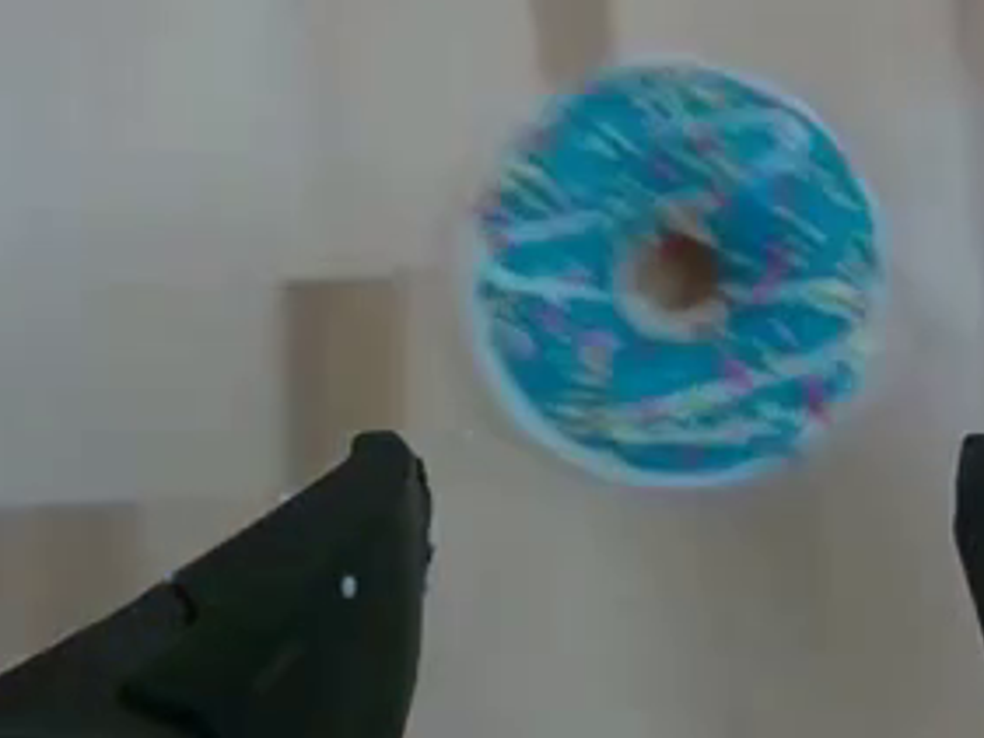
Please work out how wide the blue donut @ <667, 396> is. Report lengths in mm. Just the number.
46
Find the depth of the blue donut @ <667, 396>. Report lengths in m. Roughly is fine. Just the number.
0.12
